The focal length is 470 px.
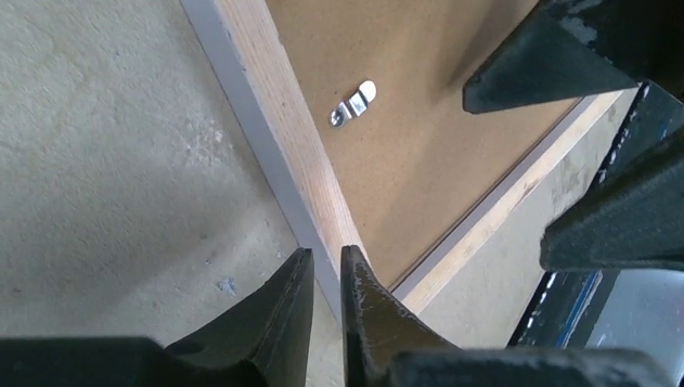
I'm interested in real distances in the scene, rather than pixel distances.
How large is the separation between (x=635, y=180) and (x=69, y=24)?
0.144 metres

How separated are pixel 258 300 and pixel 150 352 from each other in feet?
0.216

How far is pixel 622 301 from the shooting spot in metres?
0.443

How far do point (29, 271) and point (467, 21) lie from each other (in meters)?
0.189

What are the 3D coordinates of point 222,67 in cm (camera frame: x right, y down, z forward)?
(-3.6, -3.8, 14.0)

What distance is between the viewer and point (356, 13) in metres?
0.164

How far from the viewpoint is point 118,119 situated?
131mm

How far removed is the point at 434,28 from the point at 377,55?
35 millimetres

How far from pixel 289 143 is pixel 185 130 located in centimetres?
3.2

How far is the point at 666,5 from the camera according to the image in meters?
0.167

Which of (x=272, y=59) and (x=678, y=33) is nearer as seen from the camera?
(x=272, y=59)

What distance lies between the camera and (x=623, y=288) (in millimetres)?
435

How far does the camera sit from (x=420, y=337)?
0.080 meters

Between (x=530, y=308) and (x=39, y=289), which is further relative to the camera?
(x=530, y=308)

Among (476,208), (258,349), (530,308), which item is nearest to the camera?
(258,349)

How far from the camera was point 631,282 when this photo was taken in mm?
447

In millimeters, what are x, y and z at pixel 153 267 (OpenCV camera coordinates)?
(-59, 23, 148)

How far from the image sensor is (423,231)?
8.70 inches

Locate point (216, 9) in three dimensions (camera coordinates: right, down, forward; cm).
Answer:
(-3.4, -5.0, 12.5)

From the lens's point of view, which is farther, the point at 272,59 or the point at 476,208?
the point at 476,208

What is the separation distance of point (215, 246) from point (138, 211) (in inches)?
1.16

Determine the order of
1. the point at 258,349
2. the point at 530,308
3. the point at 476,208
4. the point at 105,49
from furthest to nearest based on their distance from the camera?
the point at 530,308
the point at 476,208
the point at 105,49
the point at 258,349

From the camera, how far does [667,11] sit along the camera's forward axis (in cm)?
16.8
